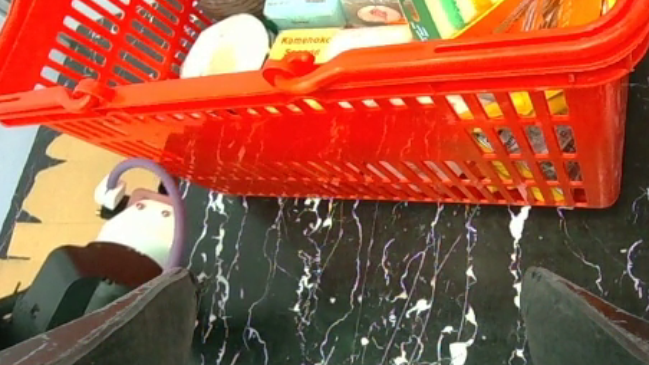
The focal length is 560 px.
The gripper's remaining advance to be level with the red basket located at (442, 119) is fourteen centimetres.
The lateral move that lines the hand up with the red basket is four centimetres to the right.
